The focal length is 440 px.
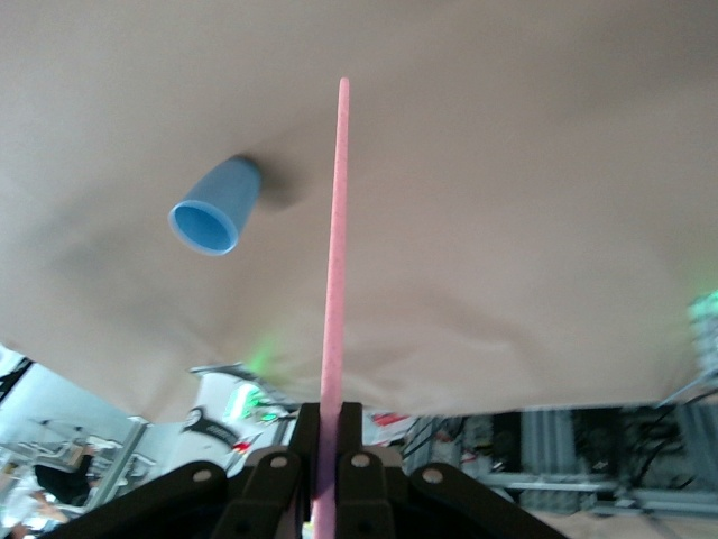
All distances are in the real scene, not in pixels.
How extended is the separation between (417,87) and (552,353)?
0.47 m

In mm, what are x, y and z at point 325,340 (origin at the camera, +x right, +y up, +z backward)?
(-14, -28, -173)

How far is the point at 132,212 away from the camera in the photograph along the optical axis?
26.05 inches

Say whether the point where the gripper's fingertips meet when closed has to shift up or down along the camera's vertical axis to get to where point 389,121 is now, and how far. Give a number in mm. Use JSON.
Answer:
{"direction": "up", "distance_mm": 217}

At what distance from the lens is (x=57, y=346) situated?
3.769 feet

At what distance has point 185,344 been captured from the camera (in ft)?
3.15

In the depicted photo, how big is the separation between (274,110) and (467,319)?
40.8cm

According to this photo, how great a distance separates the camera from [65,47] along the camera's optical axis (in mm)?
477

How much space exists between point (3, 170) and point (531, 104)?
29.47 inches

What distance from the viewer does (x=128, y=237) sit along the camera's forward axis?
2.334 feet

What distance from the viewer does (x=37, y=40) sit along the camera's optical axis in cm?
48.0

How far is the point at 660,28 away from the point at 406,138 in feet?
0.76

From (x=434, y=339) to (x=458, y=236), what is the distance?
0.24 meters

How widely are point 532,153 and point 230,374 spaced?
82.8 cm

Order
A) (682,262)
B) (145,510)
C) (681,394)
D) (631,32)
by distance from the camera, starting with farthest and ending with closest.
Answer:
(681,394) > (682,262) > (631,32) > (145,510)

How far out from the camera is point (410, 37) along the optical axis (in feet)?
1.28

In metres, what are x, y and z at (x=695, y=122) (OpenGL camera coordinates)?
(0.301, 0.134, -0.388)

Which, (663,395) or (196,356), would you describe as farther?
(196,356)

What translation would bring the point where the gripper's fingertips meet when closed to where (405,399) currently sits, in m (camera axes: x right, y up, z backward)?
(0.103, -0.209, -0.750)

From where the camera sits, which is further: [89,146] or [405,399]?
[405,399]

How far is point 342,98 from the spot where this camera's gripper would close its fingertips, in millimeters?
213

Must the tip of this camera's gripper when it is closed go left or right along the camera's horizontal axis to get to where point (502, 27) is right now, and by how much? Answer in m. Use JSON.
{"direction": "right", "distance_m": 0.130}

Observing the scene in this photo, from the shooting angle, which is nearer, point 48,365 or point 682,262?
point 682,262

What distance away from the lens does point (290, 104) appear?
468mm

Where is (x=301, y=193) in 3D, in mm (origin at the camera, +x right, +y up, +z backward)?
(-78, 99, -557)

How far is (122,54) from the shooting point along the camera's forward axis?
18.37 inches

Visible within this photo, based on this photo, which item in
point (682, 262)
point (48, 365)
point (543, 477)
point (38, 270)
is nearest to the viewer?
point (682, 262)
